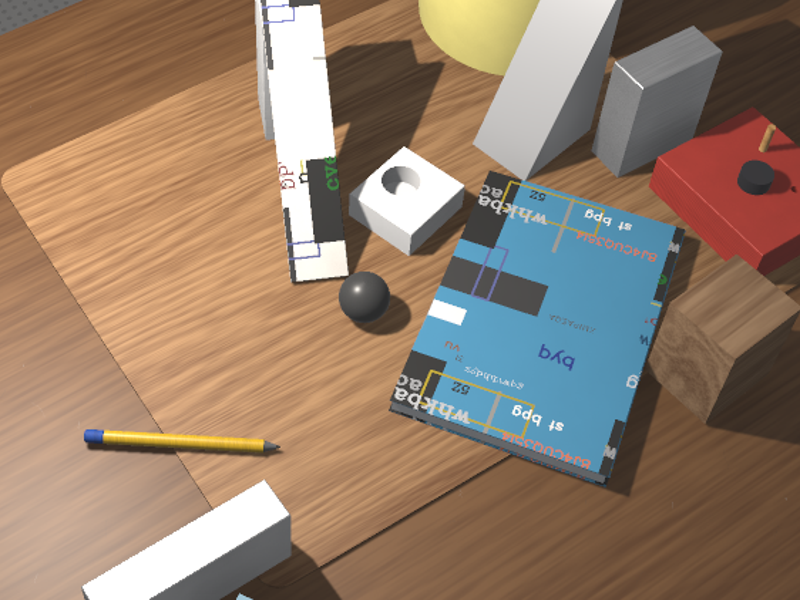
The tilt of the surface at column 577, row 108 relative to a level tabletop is 90 degrees.
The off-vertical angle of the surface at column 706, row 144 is 90 degrees.
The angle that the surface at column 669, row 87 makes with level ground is 90 degrees.
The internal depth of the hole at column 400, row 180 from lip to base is 2.0 cm.
